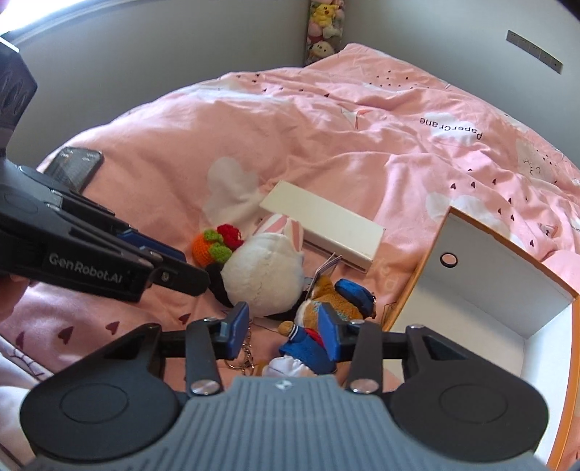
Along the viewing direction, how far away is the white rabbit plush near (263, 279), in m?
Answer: Estimated at 0.248 m.
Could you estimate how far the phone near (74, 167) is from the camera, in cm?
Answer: The camera is 21.0 cm from the phone near (74, 167).
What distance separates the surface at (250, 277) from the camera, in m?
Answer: Roughly 0.248 m.
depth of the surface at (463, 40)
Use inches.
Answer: The camera is 36.0 in from the surface at (463, 40).
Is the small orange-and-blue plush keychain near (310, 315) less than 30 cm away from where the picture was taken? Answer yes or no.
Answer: yes
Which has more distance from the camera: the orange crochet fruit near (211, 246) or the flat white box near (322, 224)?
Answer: That's the flat white box.
